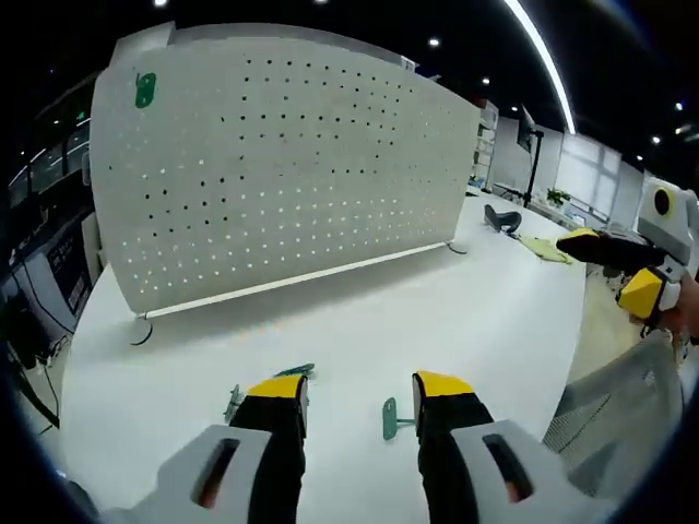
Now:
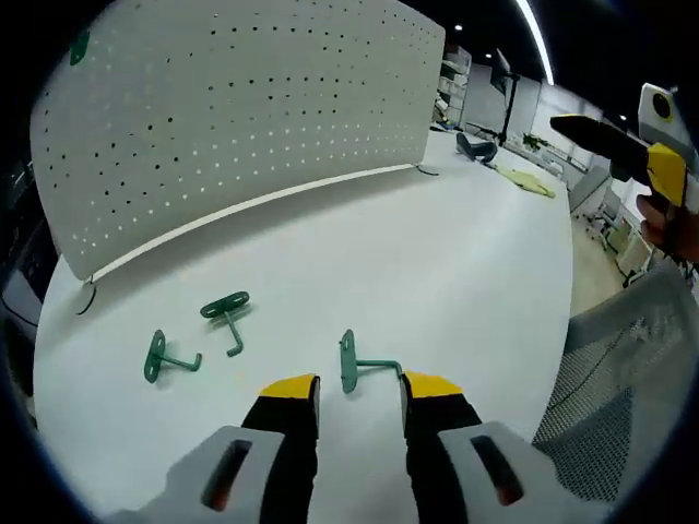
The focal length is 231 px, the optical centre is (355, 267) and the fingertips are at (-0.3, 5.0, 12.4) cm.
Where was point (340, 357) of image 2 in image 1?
[383, 415]
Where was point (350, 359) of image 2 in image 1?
[391, 418]
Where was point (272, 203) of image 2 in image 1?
[318, 282]
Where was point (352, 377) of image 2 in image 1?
[392, 429]
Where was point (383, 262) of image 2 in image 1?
[417, 343]
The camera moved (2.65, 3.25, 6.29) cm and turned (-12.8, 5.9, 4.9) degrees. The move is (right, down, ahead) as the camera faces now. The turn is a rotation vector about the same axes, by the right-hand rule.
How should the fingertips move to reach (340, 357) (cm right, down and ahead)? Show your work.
Same point in image 1: (383, 415)
Lens distortion: too large to triangulate
Estimated depth ≈ 15.7 cm
Right of the camera ≈ -1.1 cm
Down from the camera ≈ 6.4 cm
From the fingertips = (right, down, depth) - fingertips = (-1.1, 6.4, 15.7) - (-0.3, 5.0, 12.4) = (-0.8, 1.4, 3.3) cm
Would the fingertips close on that exact spot? no
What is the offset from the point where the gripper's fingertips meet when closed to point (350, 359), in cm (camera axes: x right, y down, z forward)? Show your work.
Same point in image 1: (391, 418)
Lens distortion: too large to triangulate
Estimated depth ≈ 14.2 cm
Right of the camera ≈ -0.4 cm
Down from the camera ≈ 6.0 cm
From the fingertips = (right, down, depth) - fingertips = (-0.4, 6.0, 14.2) - (-0.3, 5.0, 12.4) = (-0.1, 1.0, 1.8) cm
Would the fingertips close on that exact spot? no
